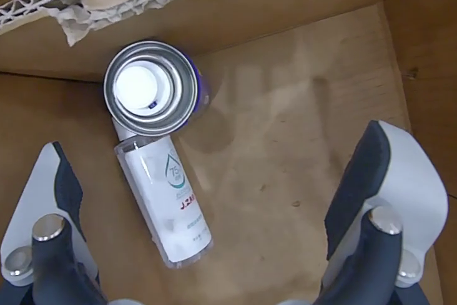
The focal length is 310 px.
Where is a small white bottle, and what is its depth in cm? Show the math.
Location: (153, 170)
Endpoints: (135, 199), (186, 177)
Span in the image = √((186 - 135)² + (199 - 177)²) = 56 px
Real span ≈ 3.6 cm
Distance from the camera = focal length × real span / span in the image = 310 × 3.6 / 56 = 19.9 cm
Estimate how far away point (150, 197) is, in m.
0.19
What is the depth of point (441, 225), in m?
0.08
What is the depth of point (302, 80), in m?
0.23
